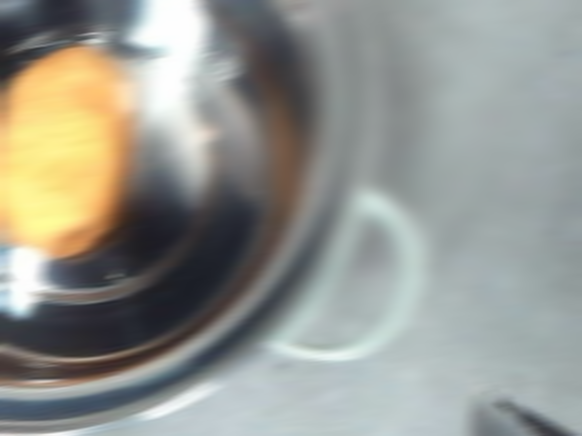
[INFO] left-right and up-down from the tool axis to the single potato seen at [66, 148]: 67 mm left, then 12 mm up.
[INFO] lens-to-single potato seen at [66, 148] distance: 286 mm.
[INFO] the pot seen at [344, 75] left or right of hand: Right.
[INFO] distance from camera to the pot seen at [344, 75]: 277 mm.
